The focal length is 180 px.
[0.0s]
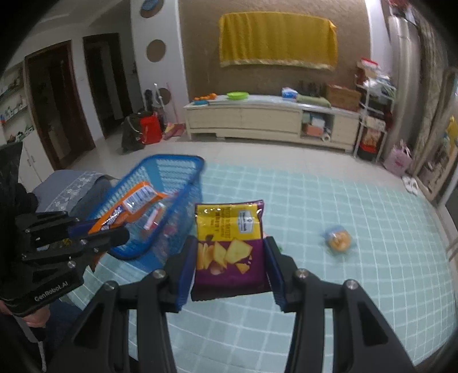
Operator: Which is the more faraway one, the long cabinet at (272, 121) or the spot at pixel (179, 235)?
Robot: long cabinet at (272, 121)
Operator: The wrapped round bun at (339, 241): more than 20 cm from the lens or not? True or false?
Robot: true
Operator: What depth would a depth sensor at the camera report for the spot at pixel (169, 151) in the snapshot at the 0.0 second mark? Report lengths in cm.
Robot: 150
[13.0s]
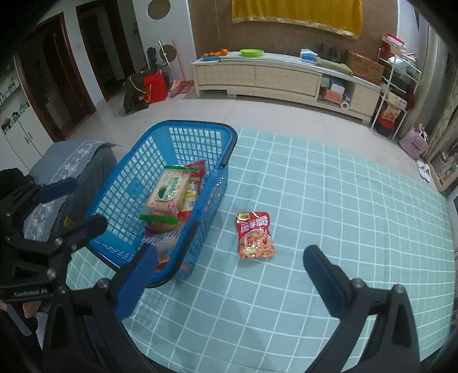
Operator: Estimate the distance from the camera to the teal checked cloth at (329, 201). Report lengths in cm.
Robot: 28
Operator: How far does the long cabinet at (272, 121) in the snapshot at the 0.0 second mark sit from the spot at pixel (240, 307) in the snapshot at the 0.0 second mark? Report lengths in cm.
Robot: 138
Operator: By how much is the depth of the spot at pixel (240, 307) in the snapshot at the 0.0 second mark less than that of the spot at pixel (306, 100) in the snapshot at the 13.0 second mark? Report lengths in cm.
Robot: 92
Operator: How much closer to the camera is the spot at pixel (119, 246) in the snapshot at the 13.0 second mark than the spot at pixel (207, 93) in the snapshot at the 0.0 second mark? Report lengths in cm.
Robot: 133
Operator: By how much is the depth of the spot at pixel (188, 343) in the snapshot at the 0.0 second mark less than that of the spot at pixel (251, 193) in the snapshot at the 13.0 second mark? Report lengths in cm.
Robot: 12
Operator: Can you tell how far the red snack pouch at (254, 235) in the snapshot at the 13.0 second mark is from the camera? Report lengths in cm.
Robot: 25
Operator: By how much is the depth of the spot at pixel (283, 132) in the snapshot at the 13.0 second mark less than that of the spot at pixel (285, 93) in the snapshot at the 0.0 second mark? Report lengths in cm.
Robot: 21
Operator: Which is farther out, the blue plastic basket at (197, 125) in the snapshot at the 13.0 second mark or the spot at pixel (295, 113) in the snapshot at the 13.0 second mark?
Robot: spot at pixel (295, 113) in the snapshot at the 13.0 second mark
